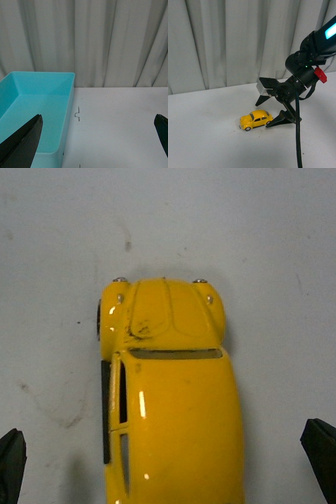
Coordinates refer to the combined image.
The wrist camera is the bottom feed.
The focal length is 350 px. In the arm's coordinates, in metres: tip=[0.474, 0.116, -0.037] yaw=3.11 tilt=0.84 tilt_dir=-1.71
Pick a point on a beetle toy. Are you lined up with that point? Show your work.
Beetle toy: at (173, 420)
Going straight down, the gripper lands at: (149, 431)
Offset right in the image ≈ 0.005 m
Offset up in the image ≈ 0.002 m
Image right, in the arm's axes = (cos(yaw), sin(yaw)) = (cos(3.11), sin(3.11)) = (-1.000, 0.032)
Image up, in the arm's axes = (-sin(yaw), cos(yaw)) = (-0.032, -1.000)
Move = offset right × image right + offset up × image up = 0.005 × (-1.000, 0.032) + 0.002 × (-0.032, -1.000) = (-0.005, -0.002) m
New position = tip + move = (0.474, 0.116) + (-0.005, -0.002) = (0.469, 0.114) m
Distance to move = √((-0.005)² + (-0.002)²) = 0.005 m
Lined up (within 0.02 m)? 0.005 < 0.02, so yes
